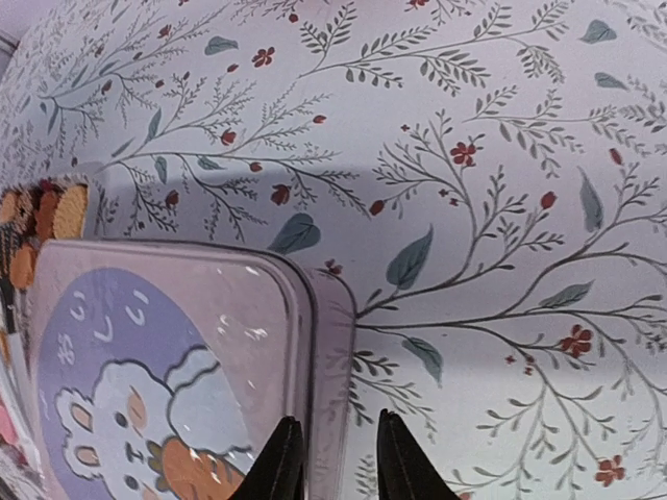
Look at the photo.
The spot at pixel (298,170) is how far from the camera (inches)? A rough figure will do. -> 7 in
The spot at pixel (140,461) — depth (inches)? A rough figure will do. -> 5 in
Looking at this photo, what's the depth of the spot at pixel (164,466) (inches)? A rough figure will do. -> 5 in
